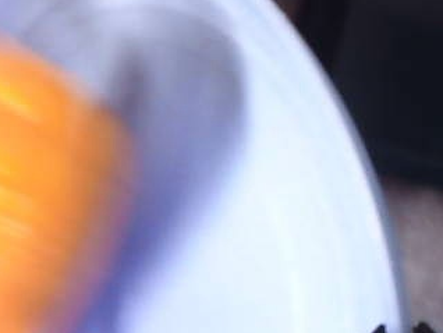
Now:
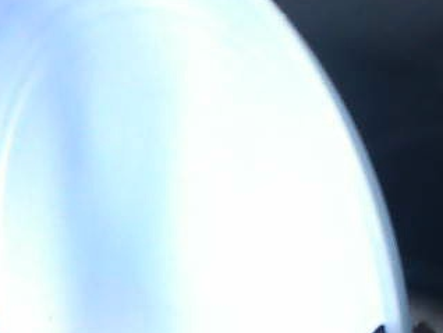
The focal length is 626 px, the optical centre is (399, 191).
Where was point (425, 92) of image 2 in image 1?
out of view
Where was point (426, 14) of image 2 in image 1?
out of view
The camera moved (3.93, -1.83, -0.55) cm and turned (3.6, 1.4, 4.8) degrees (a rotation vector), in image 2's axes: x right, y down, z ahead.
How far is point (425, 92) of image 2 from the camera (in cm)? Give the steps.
Match in image 1: out of view, so can't triangulate
Depth ≈ 23.1 cm
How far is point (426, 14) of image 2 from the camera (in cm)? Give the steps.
Match in image 1: out of view, so can't triangulate
Depth ≈ 23.5 cm
